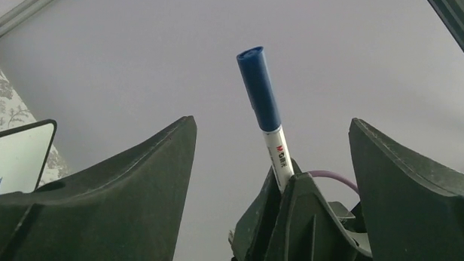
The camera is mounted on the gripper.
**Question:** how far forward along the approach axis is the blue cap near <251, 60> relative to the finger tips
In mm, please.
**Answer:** 10 millimetres or so.

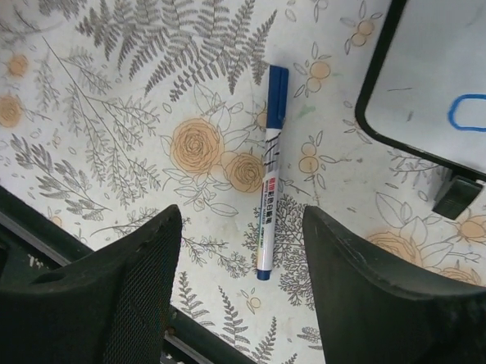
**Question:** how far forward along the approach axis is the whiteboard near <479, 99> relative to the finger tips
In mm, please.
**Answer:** 36 millimetres or so.

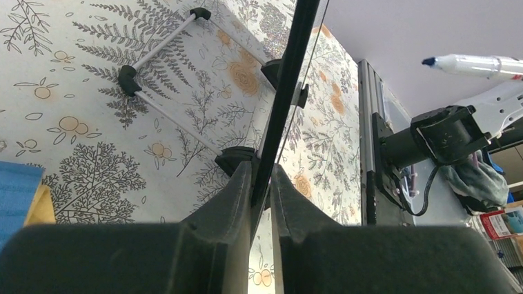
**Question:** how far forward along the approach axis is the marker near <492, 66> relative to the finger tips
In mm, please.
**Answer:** 18 millimetres or so.

